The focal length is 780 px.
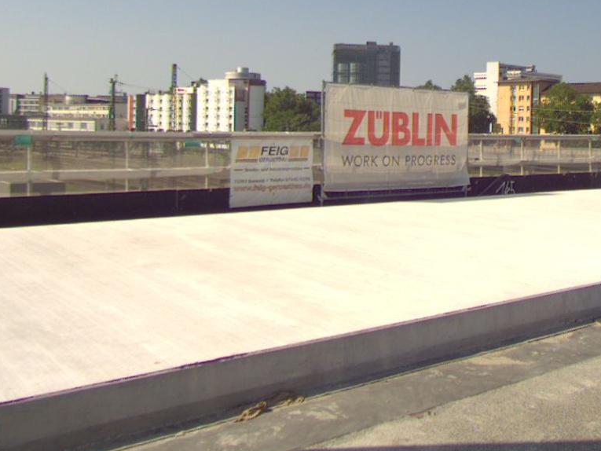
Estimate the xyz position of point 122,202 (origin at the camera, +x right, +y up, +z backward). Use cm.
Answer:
(-234, 32, -1074)

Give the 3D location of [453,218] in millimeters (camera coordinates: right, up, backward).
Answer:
(2098, 88, -10575)

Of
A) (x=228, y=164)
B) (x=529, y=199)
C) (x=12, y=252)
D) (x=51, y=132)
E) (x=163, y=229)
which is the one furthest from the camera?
(x=529, y=199)

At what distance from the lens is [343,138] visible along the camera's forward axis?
41.4ft

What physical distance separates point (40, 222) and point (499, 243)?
18.5 feet

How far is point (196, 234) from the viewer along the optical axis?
8841 mm

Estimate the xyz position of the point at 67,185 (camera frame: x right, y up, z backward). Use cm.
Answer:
(-294, 52, -1027)

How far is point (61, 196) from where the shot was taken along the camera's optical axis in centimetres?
1028

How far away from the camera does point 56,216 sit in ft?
33.6

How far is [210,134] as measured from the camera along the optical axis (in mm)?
11345

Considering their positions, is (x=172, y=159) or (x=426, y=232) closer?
(x=426, y=232)

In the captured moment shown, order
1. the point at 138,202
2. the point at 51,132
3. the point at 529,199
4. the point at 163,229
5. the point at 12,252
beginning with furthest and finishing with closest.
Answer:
the point at 529,199, the point at 138,202, the point at 51,132, the point at 163,229, the point at 12,252

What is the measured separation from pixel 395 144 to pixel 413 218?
2.99m

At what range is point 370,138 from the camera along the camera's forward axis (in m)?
12.9

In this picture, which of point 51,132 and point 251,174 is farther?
point 251,174

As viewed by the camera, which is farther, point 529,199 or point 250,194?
point 529,199

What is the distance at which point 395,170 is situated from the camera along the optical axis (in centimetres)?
1334

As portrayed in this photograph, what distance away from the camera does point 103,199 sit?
1057 cm

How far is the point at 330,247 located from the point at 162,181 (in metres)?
3.67

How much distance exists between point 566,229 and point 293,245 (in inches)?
150

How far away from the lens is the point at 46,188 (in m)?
10.1

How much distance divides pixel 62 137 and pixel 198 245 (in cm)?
298

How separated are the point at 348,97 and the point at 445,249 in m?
5.08
